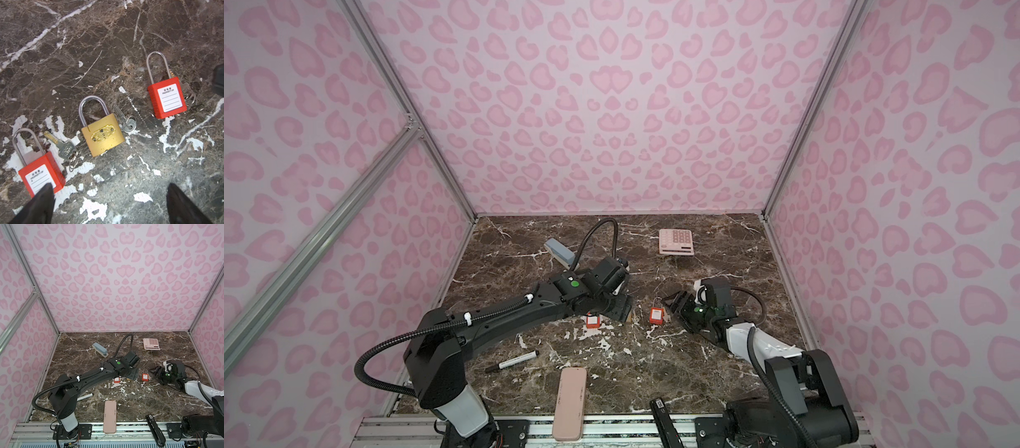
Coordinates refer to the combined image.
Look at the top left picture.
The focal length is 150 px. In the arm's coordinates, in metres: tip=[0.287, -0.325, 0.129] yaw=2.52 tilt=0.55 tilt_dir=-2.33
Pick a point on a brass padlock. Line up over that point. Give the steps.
Brass padlock: pixel (102, 134)
Spot straight below the gripper: (100, 154)
Gap right in the image ≈ 0.003 m
Gap up in the image ≈ 0.025 m
Image right, in the arm's axes = (cos(yaw), sin(yaw)) = (cos(2.52), sin(2.52)) = (-0.813, 0.582)
Image up, in the arm's axes = (-sin(yaw), cos(yaw)) = (-0.582, -0.813)
Move = gap right * image right + gap up * image up = 0.003 * (-0.813, 0.582) + 0.025 * (-0.582, -0.813) = (-0.017, -0.019) m
Target = tip + move = (0.287, -0.325) + (-0.017, -0.019) = (0.270, -0.344) m
Distance to move = sqrt((-0.017)^2 + (-0.019)^2) = 0.025 m
Lined up already (within 0.02 m)? 0.025 >= 0.02, so no
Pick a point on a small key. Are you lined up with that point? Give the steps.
Small key: pixel (124, 118)
Spot straight below the gripper: (100, 154)
Gap right in the image ≈ 0.035 m
Gap up in the image ≈ 0.044 m
Image right, in the arm's axes = (cos(yaw), sin(yaw)) = (cos(2.52), sin(2.52)) = (-0.813, 0.582)
Image up, in the arm's axes = (-sin(yaw), cos(yaw)) = (-0.582, -0.813)
Move = gap right * image right + gap up * image up = 0.035 * (-0.813, 0.582) + 0.044 * (-0.582, -0.813) = (-0.054, -0.015) m
Target = tip + move = (0.287, -0.325) + (-0.054, -0.015) = (0.233, -0.340) m
Distance to move = sqrt((-0.054)^2 + (-0.015)^2) = 0.056 m
Lined up (within 0.02 m)? 0.056 >= 0.02, so no
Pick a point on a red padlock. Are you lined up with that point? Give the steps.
Red padlock: pixel (41, 176)
Spot straight below the gripper: (100, 154)
Gap right in the image ≈ -0.071 m
Gap up in the image ≈ -0.023 m
Image right, in the arm's axes = (cos(yaw), sin(yaw)) = (cos(2.52), sin(2.52)) = (-0.813, 0.582)
Image up, in the arm's axes = (-sin(yaw), cos(yaw)) = (-0.582, -0.813)
Move = gap right * image right + gap up * image up = -0.071 * (-0.813, 0.582) + (-0.023) * (-0.582, -0.813) = (0.071, -0.023) m
Target = tip + move = (0.287, -0.325) + (0.071, -0.023) = (0.358, -0.348) m
Distance to move = sqrt(0.071^2 + (-0.023)^2) = 0.075 m
Lined up (within 0.02 m)? 0.075 >= 0.02, so no
